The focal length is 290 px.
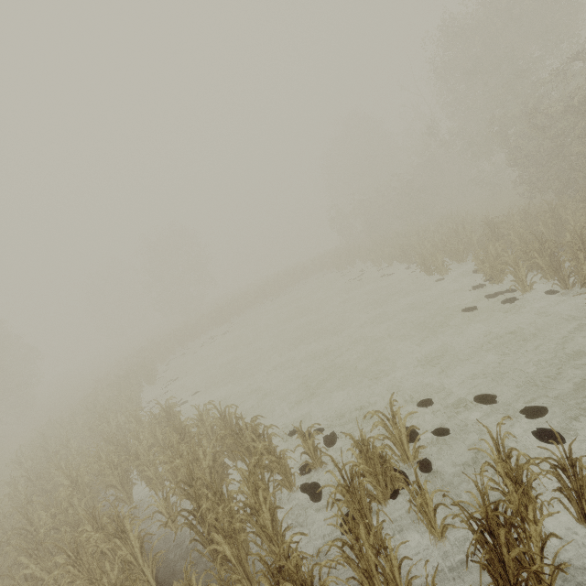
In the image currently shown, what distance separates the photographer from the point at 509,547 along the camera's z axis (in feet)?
12.9

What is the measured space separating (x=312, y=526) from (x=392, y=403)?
3.03 metres

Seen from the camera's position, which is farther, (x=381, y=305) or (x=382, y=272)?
(x=382, y=272)

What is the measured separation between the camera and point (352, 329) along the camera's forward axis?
15.5 meters

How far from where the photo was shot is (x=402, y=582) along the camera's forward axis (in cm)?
455

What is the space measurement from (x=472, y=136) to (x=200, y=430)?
28.2 meters

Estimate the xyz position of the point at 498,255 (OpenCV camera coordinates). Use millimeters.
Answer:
(8539, -1579, 12172)

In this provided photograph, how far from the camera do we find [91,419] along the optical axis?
1515cm

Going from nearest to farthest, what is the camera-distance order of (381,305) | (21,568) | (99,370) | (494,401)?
(494,401) < (21,568) < (381,305) < (99,370)

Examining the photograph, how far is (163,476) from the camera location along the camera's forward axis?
9.13 meters

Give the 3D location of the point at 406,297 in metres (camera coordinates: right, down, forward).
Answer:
(6.28, 0.23, 16.14)

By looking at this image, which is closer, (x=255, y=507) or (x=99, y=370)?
(x=255, y=507)

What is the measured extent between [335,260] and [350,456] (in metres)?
21.9

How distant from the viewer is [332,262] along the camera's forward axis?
28969 mm

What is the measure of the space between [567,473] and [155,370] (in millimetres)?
24977

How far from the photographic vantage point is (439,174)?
29.1m

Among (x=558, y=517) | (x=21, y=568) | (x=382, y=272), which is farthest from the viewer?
(x=382, y=272)

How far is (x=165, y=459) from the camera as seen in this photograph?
7.71 meters

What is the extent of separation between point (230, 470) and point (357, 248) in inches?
910

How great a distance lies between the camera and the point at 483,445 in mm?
6242

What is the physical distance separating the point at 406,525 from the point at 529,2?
2749 centimetres

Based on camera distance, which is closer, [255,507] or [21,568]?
[255,507]
